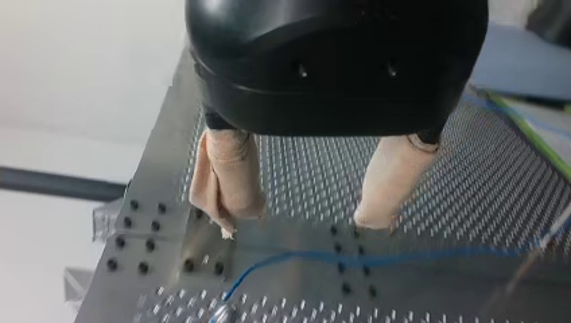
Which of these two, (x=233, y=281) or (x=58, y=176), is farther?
(x=58, y=176)

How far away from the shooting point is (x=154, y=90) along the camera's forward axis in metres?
1.57

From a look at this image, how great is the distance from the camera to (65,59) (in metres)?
1.48

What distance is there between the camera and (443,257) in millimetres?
532

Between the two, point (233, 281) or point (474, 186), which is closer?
point (233, 281)

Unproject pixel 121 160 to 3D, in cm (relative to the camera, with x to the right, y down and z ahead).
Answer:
(-65.9, -5.3, 160.5)

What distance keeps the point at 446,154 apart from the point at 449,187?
0.12m

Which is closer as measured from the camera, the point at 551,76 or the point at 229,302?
the point at 229,302

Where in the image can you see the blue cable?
(404,256)

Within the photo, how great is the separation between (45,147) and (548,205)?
5.342 feet

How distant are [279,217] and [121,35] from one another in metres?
1.22

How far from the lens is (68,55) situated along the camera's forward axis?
147.1 centimetres

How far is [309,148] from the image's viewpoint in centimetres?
67.8

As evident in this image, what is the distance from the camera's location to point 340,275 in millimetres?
463

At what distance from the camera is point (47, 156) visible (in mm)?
1525

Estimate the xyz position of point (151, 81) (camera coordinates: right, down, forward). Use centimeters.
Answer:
(-52.3, -35.0, 154.6)

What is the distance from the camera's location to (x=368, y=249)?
508 millimetres

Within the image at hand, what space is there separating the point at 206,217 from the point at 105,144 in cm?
135.9
